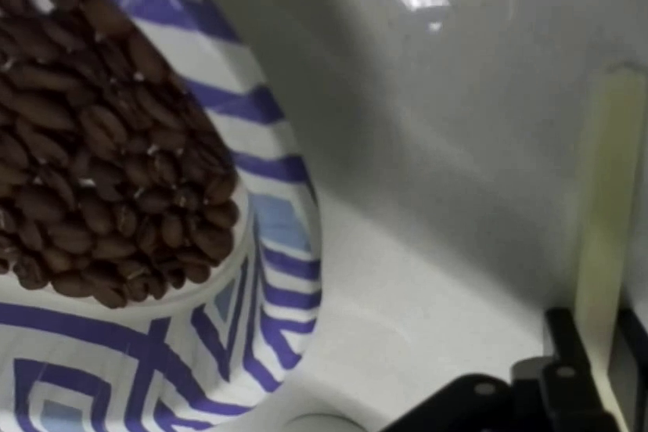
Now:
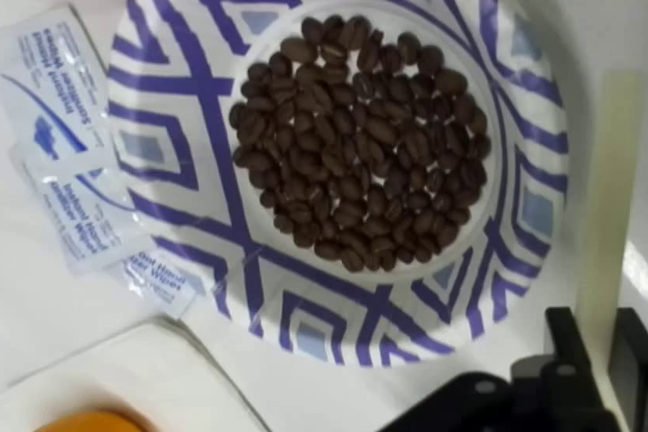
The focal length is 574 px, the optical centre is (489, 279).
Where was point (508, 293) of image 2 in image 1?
[284, 332]
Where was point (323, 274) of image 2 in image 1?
[74, 319]
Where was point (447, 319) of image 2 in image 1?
[225, 373]
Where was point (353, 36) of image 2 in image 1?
out of view
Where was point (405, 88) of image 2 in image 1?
[40, 39]
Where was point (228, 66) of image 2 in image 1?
out of view
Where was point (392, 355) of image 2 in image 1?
[175, 426]
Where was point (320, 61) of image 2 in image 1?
out of view
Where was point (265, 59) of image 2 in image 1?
out of view
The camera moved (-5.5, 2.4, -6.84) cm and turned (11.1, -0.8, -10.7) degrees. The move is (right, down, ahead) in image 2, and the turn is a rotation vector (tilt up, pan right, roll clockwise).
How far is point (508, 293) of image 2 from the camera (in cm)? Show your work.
Match in image 1: (284, 332)
Lens distortion: small
Corrected for the turn = (284, 332) rotated by (-11.1, 0.8, 10.7) degrees = (270, 406)
Parallax in x = 270 - 508 = -238 px
Pixels from centre = 270 - 489 = -219 px
Depth = (focal length × move right - pixels from centre × move ahead) / parallax = (574 × (-5.5) - (-219) × (-6.84)) / (-238) = (-3157 - 1497.96) / (-238) = -4654.96 / (-238) = 19.6 cm
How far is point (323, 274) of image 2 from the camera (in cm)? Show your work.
Match in image 1: (74, 319)
Lens distortion: small
Corrected for the turn = (74, 319) rotated by (-11.1, 0.8, 10.7) degrees = (68, 353)
Parallax in x = 68 - 323 = -255 px
Pixels from centre = 68 - 489 = -421 px
Depth = (focal length × move right - pixels from centre × move ahead) / parallax = (574 × (-5.5) - (-421) × (-6.84)) / (-255) = (-3157 - 2879.64) / (-255) = -6036.64 / (-255) = 23.7 cm
